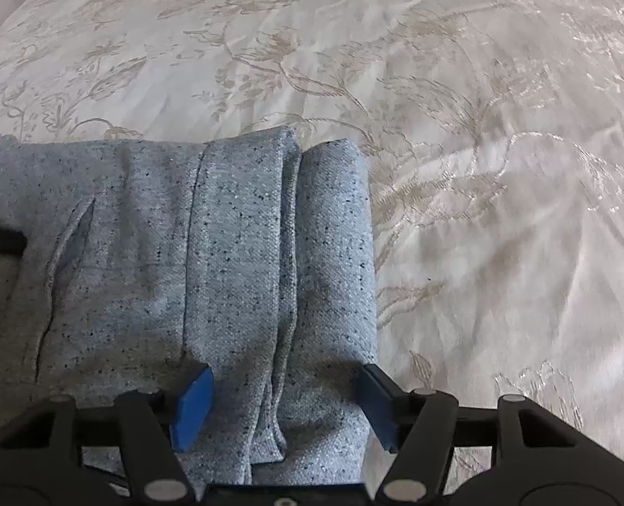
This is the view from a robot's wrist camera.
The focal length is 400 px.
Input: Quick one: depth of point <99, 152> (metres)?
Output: That's 0.217 m.
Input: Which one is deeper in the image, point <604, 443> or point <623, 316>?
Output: It would be point <623, 316>.
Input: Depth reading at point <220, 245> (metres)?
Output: 0.171 m.
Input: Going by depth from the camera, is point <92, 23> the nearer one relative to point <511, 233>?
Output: no
